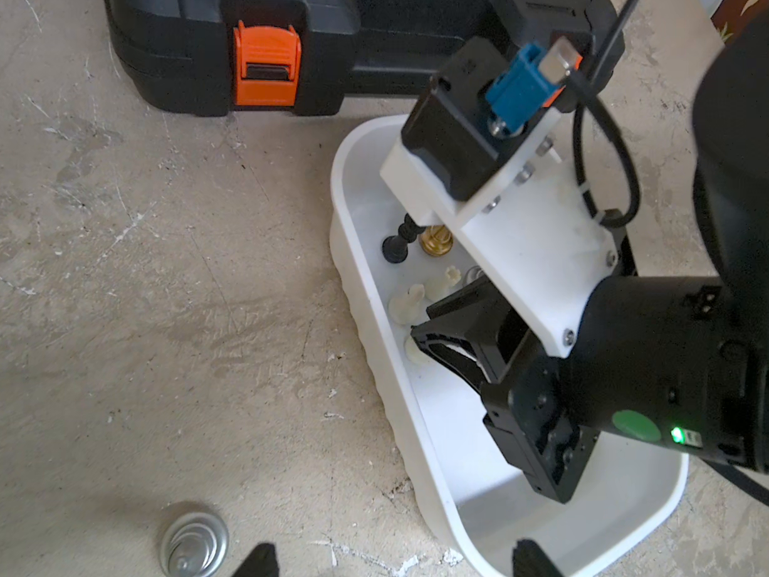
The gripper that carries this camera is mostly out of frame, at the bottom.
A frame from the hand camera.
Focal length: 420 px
The left-right offset of the white storage box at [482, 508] with respect to the end effector is five centimetres to the right.
In camera coordinates, the white storage box has a depth of twenty-six centimetres.
